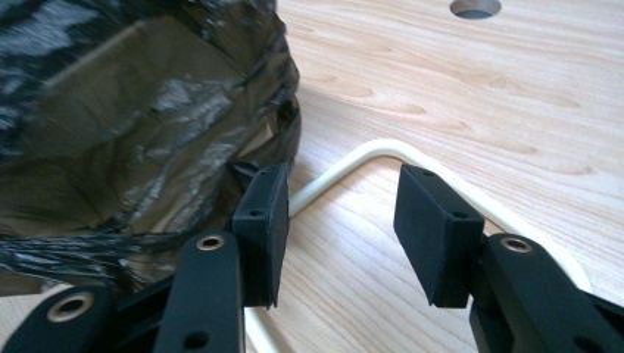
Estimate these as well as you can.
Is it the bag located at (111, 96) or point (339, 94) that's farther from the camera?
point (339, 94)
Where along the depth axis is point (118, 141), counting from the camera in cm?
13.3 cm
How far is point (484, 90) from me, looking through this camera in cm?
26.8 cm
So how far is the bag located at (111, 96) from point (118, 141) in cm?
1.9 cm
Quick one: depth of point (408, 215) in cm?
9.3 cm
is the camera less than 50 cm away from point (389, 137)
yes
Give me the depth of point (305, 208). Measure in cm.
23.3 cm
distance from camera to point (590, 116) in cm?
23.5 cm
